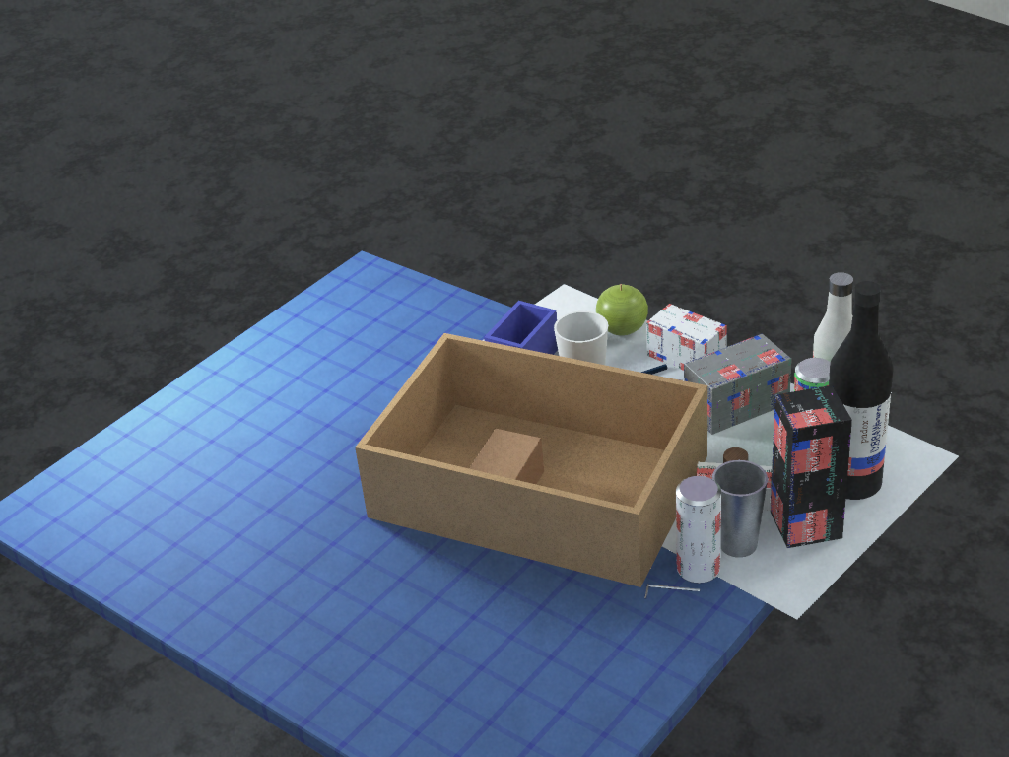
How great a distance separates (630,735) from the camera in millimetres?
1663

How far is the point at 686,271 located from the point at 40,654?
168.0 cm

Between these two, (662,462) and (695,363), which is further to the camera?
(695,363)

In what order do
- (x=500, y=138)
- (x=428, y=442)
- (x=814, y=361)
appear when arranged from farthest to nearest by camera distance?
(x=500, y=138) → (x=428, y=442) → (x=814, y=361)

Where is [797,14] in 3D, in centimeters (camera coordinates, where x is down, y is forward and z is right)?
(-111.2, 461.6, 89.5)

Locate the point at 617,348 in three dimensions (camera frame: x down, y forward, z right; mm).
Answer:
(-44, 2236, 167)

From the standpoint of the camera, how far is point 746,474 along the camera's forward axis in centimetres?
185.2

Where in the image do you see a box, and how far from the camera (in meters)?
[683, 336], 2.143 meters

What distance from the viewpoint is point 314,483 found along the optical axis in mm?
2045

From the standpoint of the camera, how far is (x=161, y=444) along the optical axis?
2.139 meters

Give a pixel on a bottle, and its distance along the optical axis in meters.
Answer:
[864, 392], 1.831 meters

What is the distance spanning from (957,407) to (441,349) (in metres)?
1.419

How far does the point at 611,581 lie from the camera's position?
1.855 metres

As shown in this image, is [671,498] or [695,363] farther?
[695,363]

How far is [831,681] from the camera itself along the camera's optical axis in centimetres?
252.6

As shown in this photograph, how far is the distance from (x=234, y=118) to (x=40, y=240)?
0.734 metres

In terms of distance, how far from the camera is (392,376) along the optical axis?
2225mm

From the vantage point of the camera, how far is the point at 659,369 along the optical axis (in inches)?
85.76

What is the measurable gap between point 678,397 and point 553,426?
20.6 centimetres
